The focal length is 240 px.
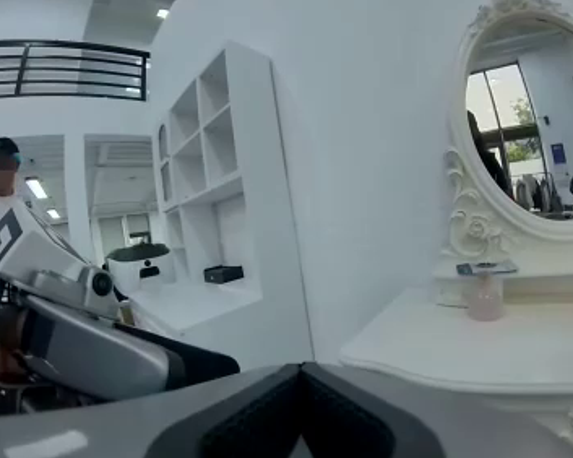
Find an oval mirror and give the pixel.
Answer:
(547, 119)

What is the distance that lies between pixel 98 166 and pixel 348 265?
3597 mm

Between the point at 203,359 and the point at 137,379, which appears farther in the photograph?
the point at 203,359

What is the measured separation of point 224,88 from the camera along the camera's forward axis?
3.969 ft

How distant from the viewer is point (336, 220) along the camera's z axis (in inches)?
37.77

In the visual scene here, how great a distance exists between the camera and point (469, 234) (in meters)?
0.567

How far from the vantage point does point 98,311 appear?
0.490 feet

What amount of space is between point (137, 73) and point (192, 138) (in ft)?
8.703

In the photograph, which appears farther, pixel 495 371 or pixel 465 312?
pixel 465 312

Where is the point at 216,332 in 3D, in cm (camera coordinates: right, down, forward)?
(-25.2, 36.4, 81.7)

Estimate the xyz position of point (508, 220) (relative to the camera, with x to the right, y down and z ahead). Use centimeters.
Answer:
(57.3, -3.0, 49.5)

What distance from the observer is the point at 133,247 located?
6.111ft

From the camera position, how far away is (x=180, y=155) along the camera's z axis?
4.699 feet

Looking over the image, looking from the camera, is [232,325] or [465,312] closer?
[465,312]

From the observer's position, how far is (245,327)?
35.47 inches

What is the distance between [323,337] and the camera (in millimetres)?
1078

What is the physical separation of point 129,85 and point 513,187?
12.615 ft
